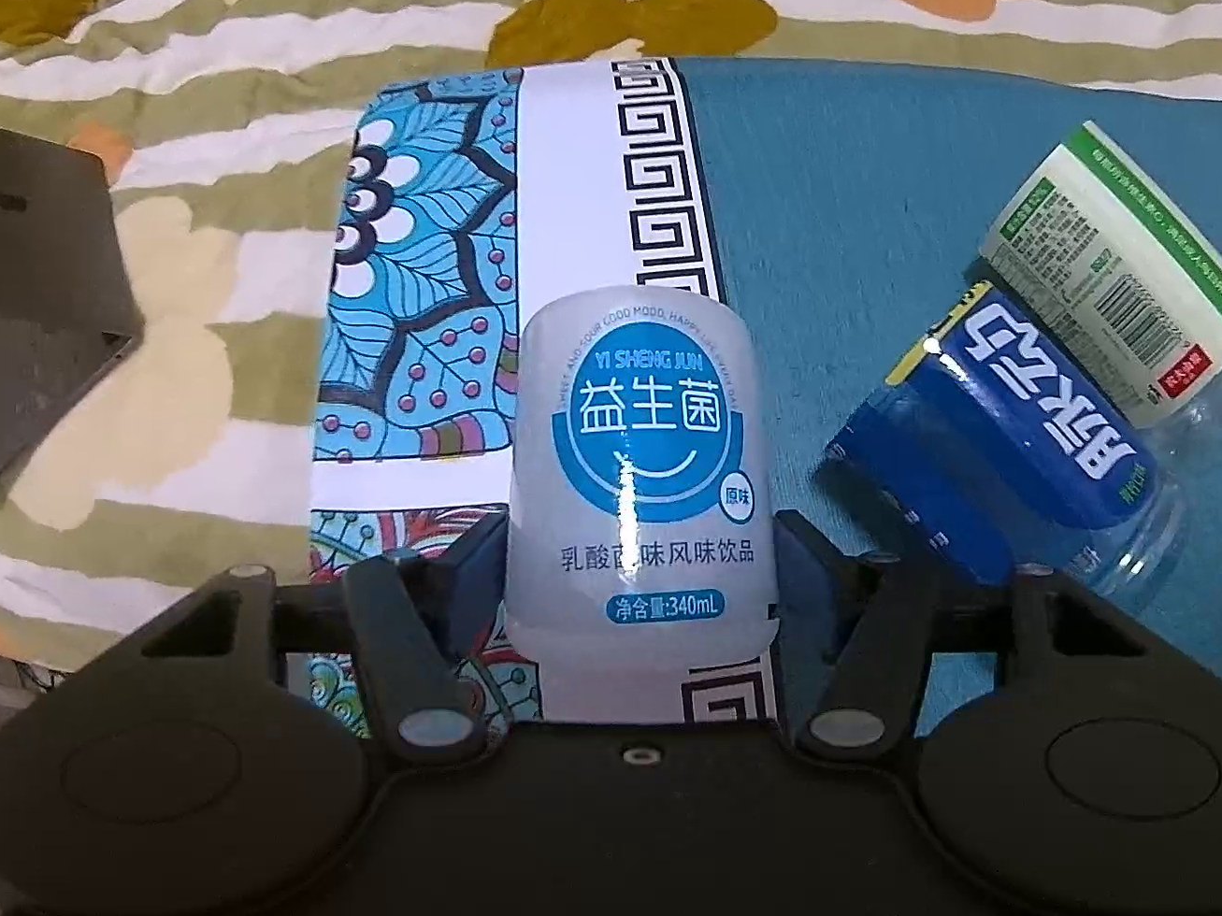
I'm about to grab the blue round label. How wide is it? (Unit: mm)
36mm

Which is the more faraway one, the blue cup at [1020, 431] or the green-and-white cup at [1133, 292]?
the green-and-white cup

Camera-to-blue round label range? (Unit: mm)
126mm

